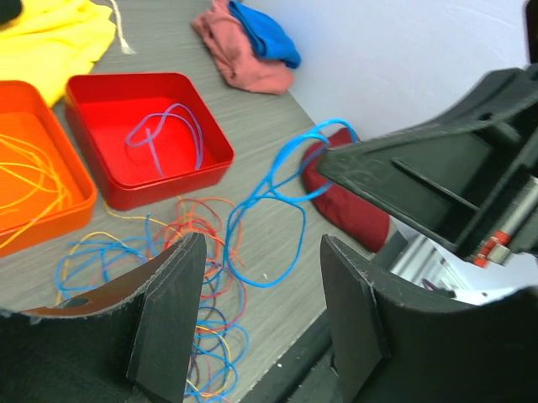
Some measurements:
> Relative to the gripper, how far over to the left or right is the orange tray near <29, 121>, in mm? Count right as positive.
-307
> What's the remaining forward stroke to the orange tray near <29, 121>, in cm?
27
